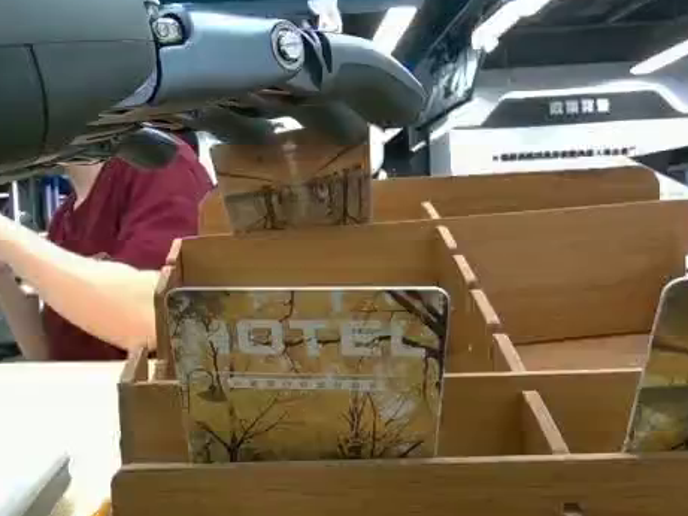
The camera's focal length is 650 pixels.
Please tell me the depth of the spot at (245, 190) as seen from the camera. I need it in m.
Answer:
around 0.22 m
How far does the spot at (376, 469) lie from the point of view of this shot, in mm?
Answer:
around 125 mm
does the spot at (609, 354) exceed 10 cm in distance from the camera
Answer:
yes
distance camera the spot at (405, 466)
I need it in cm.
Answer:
around 13 cm
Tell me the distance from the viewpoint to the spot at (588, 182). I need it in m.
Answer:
around 0.27 m
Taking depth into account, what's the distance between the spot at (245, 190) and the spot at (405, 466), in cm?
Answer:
around 12 cm
